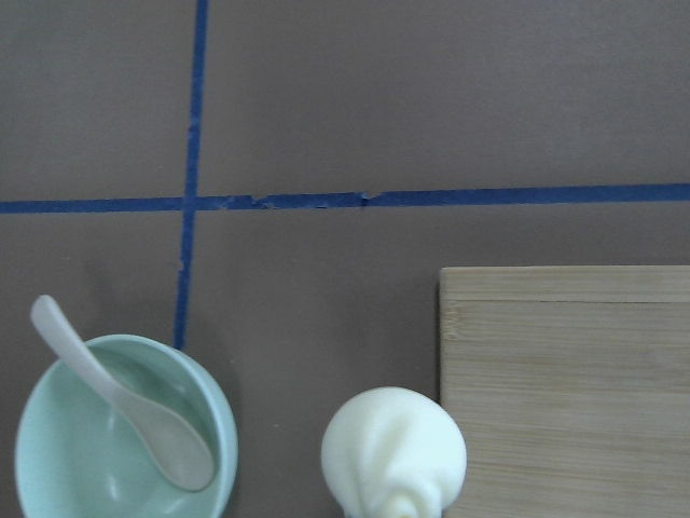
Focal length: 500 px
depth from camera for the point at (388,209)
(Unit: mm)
Estimated at 323 mm.
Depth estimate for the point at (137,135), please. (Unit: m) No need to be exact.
0.38 m or so.
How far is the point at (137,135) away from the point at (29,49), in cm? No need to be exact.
roughly 14 cm
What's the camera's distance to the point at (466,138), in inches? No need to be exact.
Close to 12 in.
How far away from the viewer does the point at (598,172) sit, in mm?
About 296 mm from the camera.
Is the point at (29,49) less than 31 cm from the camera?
no
